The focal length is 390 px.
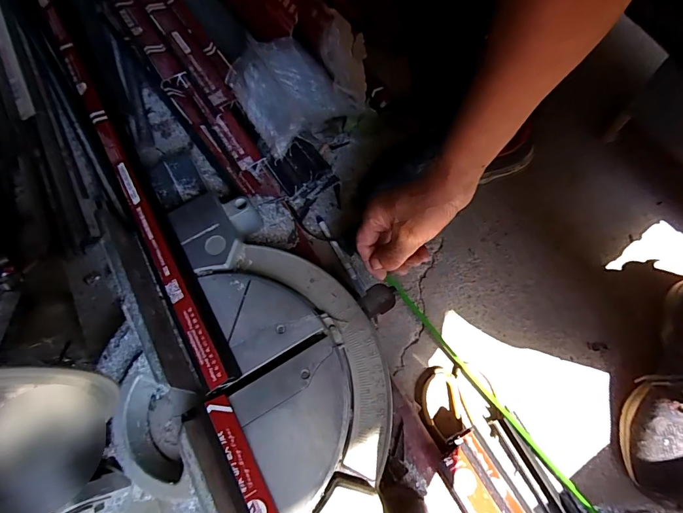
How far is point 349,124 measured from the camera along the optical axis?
2.183 feet

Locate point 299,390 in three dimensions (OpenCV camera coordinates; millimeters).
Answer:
(-43, 139, 404)

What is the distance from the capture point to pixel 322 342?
421 millimetres

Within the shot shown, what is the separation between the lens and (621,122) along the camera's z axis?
571 millimetres

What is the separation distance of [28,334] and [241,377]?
34.3cm

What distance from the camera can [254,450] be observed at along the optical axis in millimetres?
381

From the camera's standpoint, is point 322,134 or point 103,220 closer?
point 103,220

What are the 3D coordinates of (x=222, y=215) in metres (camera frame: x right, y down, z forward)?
(-0.151, -0.052, 0.494)

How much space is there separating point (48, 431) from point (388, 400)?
0.43m

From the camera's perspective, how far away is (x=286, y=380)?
1.351 ft

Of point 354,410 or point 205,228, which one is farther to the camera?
point 205,228

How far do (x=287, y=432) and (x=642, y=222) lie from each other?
1.895 feet

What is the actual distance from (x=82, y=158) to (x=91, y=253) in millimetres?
158

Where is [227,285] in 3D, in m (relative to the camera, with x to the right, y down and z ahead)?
(-0.133, 0.034, 0.453)

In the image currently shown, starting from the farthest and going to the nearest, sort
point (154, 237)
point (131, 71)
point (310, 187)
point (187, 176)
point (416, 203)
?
point (131, 71) > point (310, 187) > point (187, 176) > point (154, 237) > point (416, 203)

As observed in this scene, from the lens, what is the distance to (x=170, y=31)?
2.322 ft

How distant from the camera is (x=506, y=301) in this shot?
21.17 inches

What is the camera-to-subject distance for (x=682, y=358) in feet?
1.42

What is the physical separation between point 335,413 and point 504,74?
0.35 m

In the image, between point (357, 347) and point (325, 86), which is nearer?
point (357, 347)

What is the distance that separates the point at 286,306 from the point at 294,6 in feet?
1.44

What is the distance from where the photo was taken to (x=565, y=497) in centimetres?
43.3

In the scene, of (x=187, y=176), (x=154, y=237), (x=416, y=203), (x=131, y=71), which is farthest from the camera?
(x=131, y=71)
